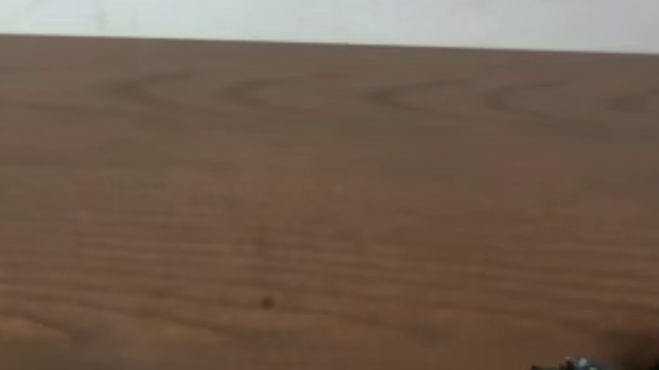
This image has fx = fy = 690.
What's the distance to the surface at [130, 243] from the camera position? Tell me briefly.
=> From the lens, the surface at [130, 243] is about 36.8 cm away.
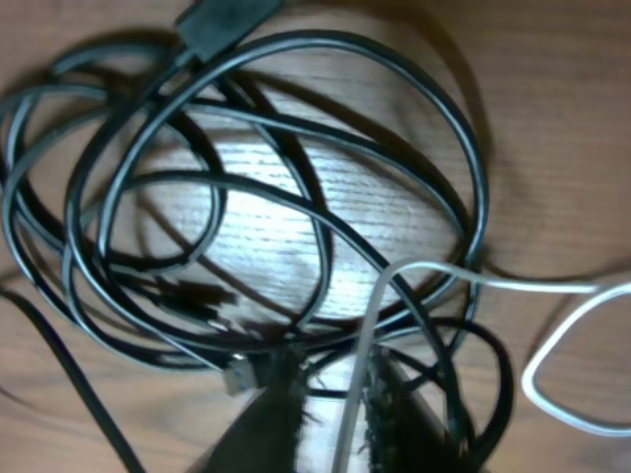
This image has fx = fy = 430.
What's the distance to the surface at [283, 135] from the camera position? Tell me briefly.
=> From the lens, the surface at [283, 135] is about 14.1 cm away.
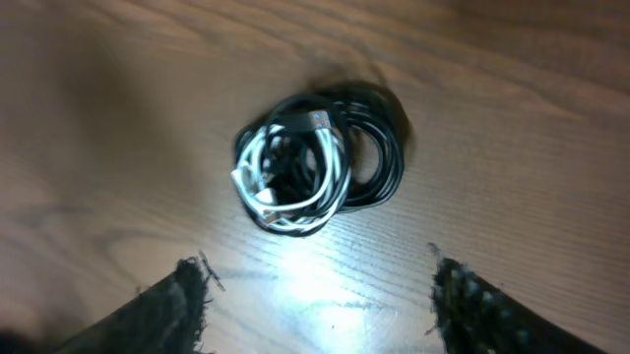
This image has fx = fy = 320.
What's the distance to the surface at [229, 190] from the camera position? Tell me briefly.
=> From the lens, the surface at [229, 190] is about 28.3 cm away.
